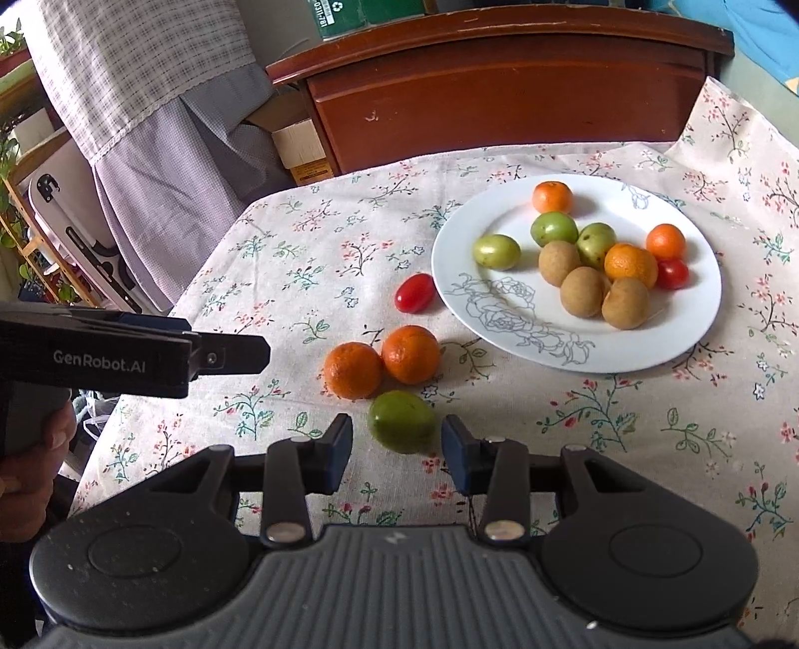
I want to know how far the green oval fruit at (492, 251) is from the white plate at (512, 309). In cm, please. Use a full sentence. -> Taking depth into account, the green oval fruit at (492, 251) and the white plate at (512, 309) are 4.3 centimeters apart.
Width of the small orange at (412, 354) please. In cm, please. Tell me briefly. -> The small orange at (412, 354) is roughly 3.1 centimeters across.
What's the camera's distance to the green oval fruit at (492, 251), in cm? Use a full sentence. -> In camera coordinates, the green oval fruit at (492, 251) has a depth of 23.0 centimeters.
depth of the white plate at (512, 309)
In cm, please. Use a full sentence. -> Measured from the camera, the white plate at (512, 309) is 21.3 centimeters away.
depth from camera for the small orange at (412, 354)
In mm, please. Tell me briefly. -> The depth of the small orange at (412, 354) is 192 millimeters.
